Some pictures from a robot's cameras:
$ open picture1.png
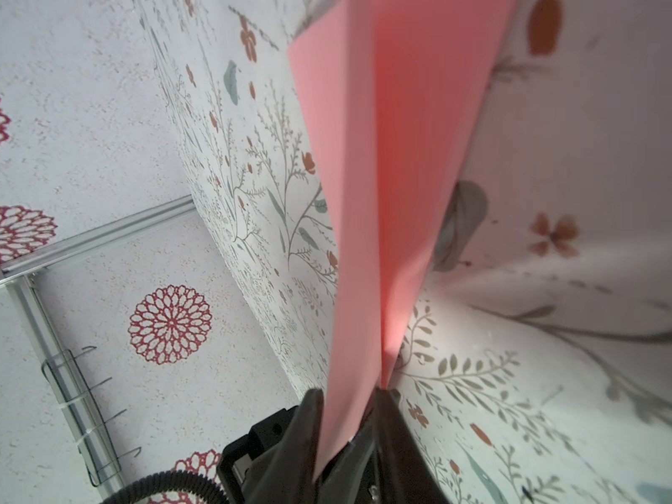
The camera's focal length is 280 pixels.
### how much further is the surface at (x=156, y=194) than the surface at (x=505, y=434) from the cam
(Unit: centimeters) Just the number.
57.6

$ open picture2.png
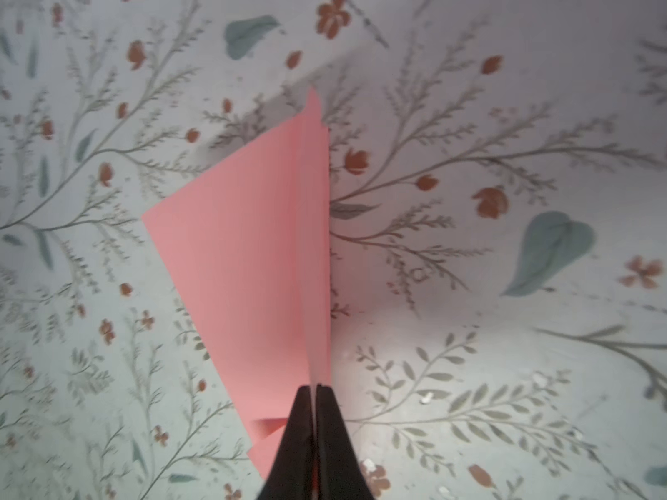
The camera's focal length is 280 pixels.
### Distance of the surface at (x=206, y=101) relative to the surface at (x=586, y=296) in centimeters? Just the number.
18.8

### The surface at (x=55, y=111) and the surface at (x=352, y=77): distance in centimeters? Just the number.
22.5

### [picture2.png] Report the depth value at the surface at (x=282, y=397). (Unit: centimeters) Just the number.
14.9

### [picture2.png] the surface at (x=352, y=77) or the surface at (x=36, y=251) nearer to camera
surface at (x=352, y=77)

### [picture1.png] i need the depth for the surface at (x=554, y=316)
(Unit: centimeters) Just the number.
6.7

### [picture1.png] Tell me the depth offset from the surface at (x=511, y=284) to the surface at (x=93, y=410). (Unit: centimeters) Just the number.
51.2

